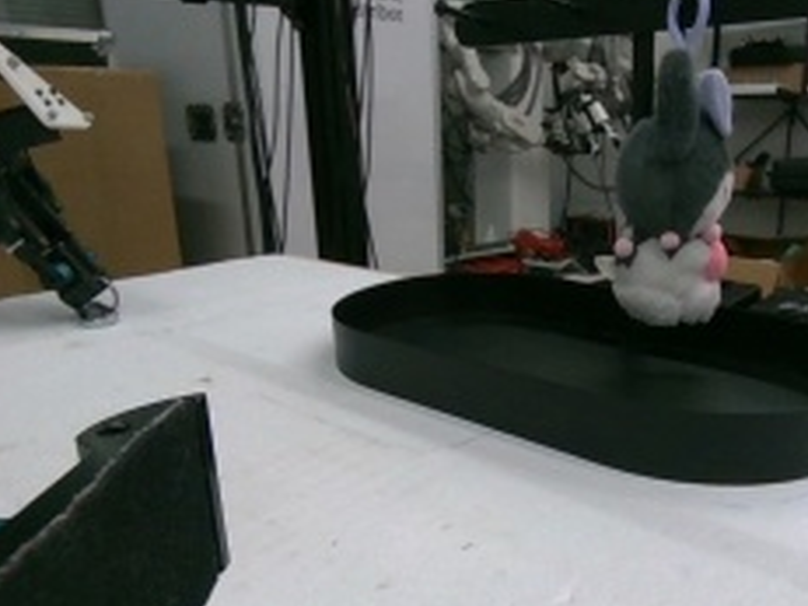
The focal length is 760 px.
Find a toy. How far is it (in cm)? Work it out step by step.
Position in the image: (673, 155)
Edge pixels: (625, 150), (729, 154)
Span in the image = sqrt((729 - 625)^2 + (154 - 150)^2) = 104 px
Real span ≈ 4.8 cm
Depth = focal length * real span / span in the image = 760 * 4.8 / 104 = 35.1 cm
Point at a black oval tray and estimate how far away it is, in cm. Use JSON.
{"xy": [491, 331], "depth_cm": 48.6}
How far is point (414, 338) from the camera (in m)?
0.470
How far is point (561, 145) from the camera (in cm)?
294.5
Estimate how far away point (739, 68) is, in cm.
297.4
